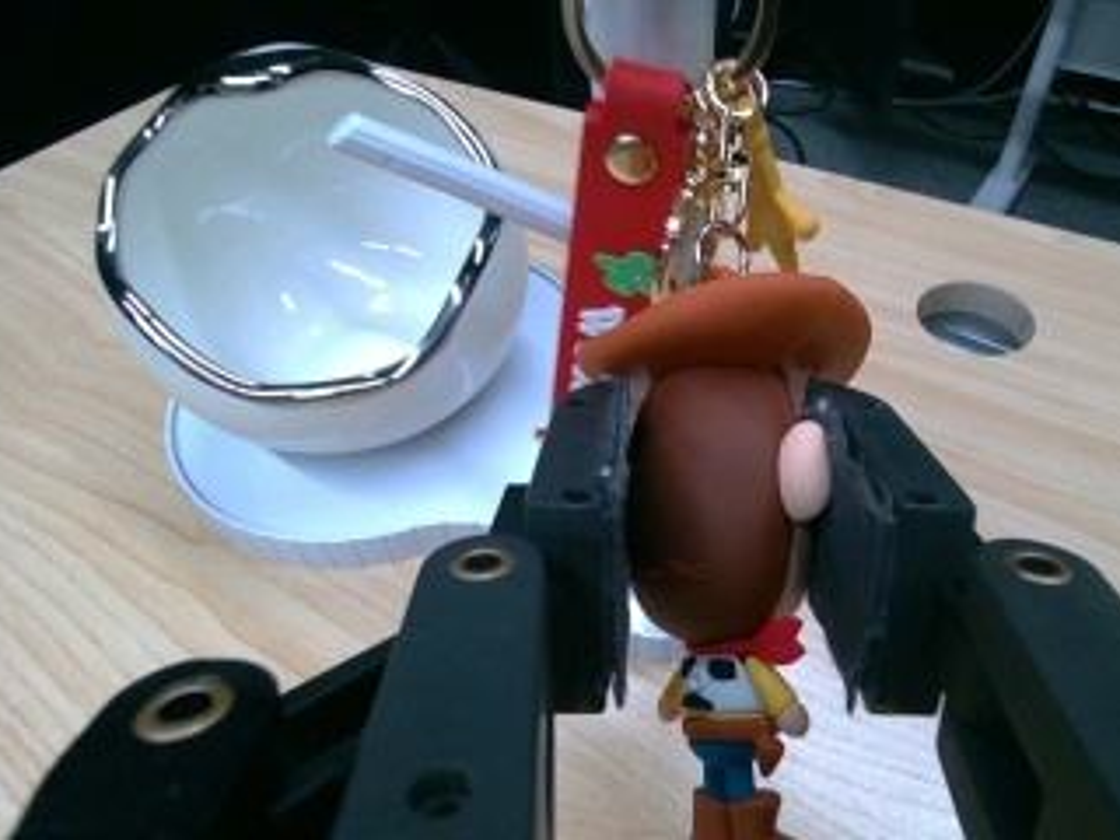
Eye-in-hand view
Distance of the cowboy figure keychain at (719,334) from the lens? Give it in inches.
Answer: 3.8 in
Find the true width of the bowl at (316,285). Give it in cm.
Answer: 13.3 cm
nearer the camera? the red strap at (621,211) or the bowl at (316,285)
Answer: the red strap
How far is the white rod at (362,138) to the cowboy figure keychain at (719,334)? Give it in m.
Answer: 0.072 m
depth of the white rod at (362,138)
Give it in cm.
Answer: 12.4 cm
